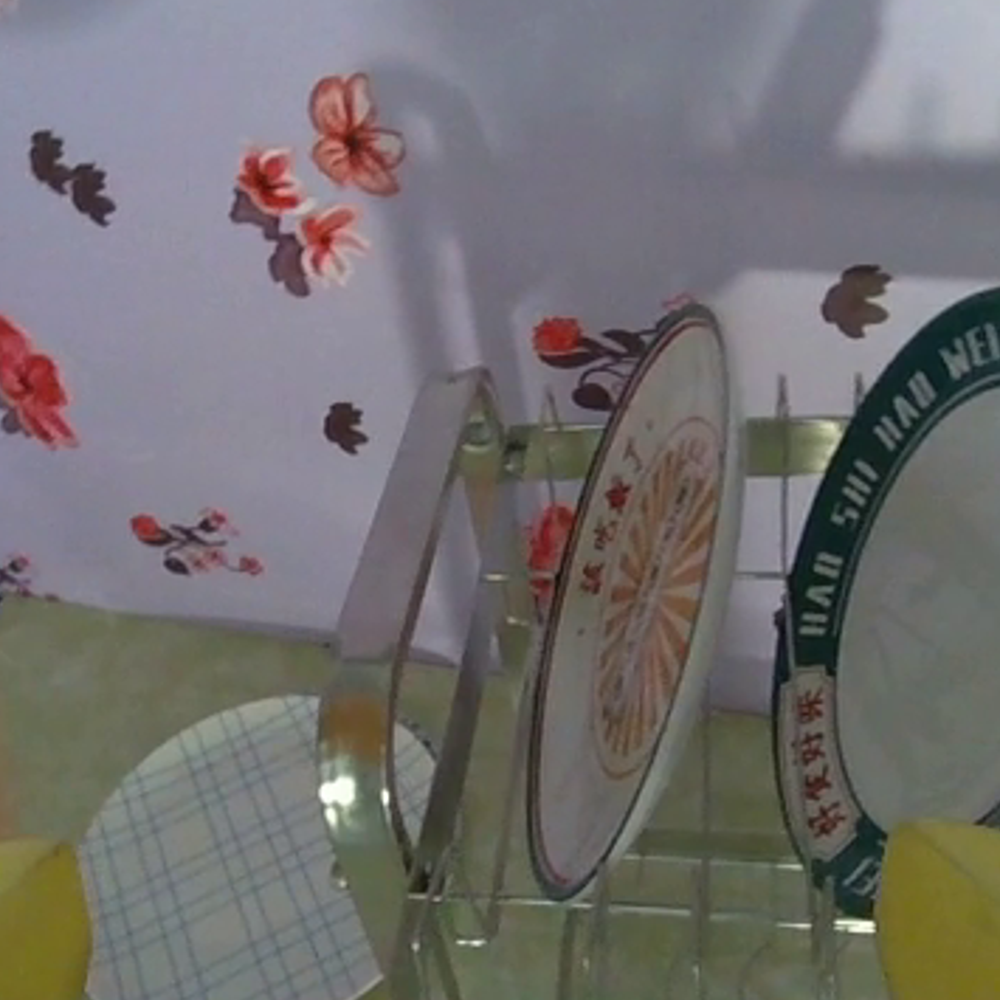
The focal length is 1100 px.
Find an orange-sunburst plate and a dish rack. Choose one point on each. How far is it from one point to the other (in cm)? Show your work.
Orange-sunburst plate: at (638, 592), depth ≈ 35.6 cm
Dish rack: at (387, 573), depth ≈ 32.0 cm
Difference across the image ≈ 7.9 cm
Depth difference = 35.6 - 32.0 = 3.6 cm
Distance = √(difference across the image² + depth difference²) = √(7.9² + 3.6²) = 8.7 cm
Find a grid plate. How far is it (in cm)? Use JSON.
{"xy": [215, 874], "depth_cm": 70.7}
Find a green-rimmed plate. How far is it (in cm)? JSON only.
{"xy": [961, 592], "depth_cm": 31.7}
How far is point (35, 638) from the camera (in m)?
0.943
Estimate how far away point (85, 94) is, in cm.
64.0
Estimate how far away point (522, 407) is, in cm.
67.0
